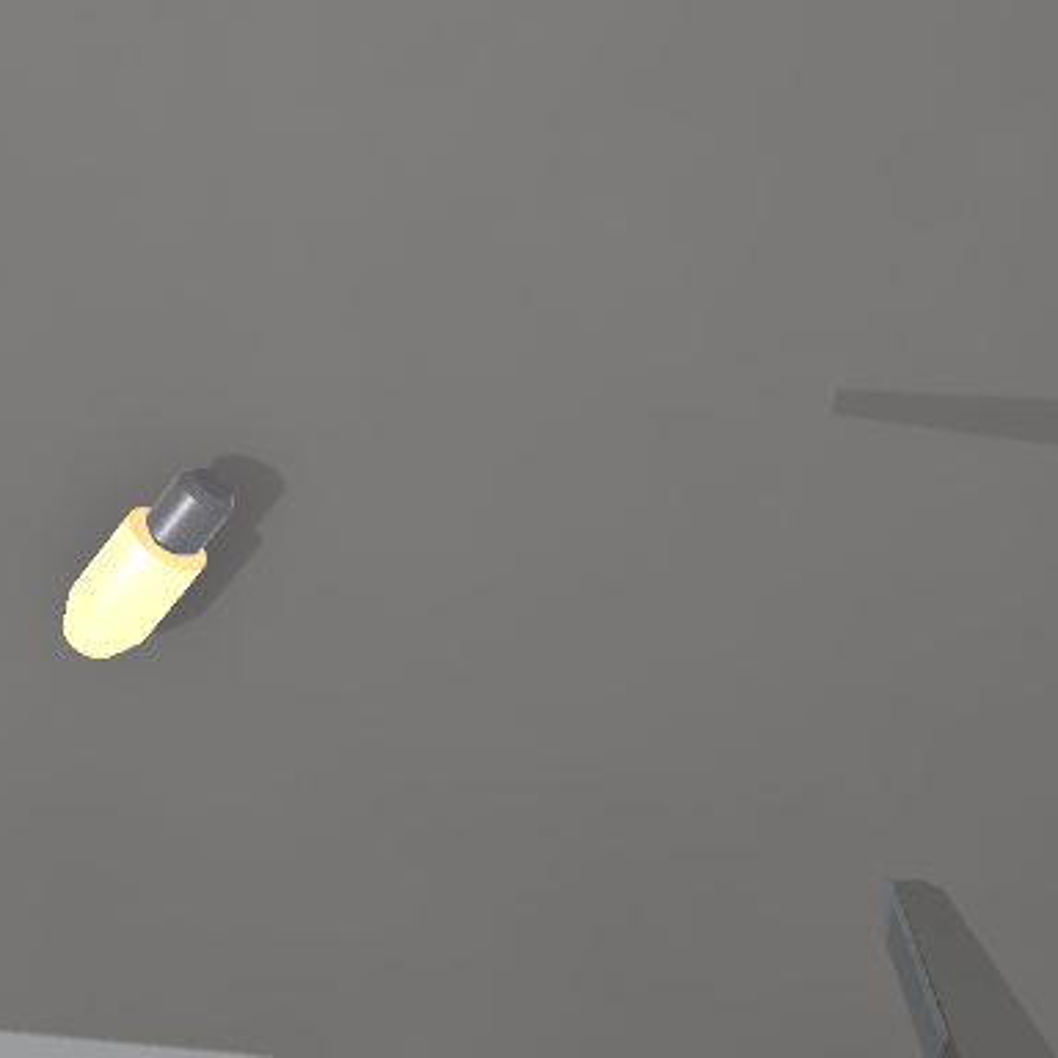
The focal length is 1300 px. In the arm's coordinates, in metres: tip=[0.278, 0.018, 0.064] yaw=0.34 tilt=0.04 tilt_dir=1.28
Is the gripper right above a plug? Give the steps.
Plug: at (147, 566)
Going straight down, the gripper lands at: (443, 375)
Offset right in the image ≈ -0.052 m
Offset up in the image ≈ -0.029 m
Image right, in the arm's axes = (cos(yaw), sin(yaw)) = (cos(0.34), sin(0.34)) = (0.943, 0.333)
Image up, in the arm's axes = (-sin(yaw), cos(yaw)) = (-0.333, 0.943)
Move = offset right · image right + offset up · image up = -0.052 · (0.943, 0.333) + (-0.029) · (-0.333, 0.943) = (-0.039, -0.045) m
New position = tip + move = (0.278, 0.018) + (-0.039, -0.045) = (0.239, -0.027) m
Distance to move = √((-0.039)² + (-0.045)²) = 0.060 m
Lined up (within 0.02 m)? 0.060 ≥ 0.02, so no
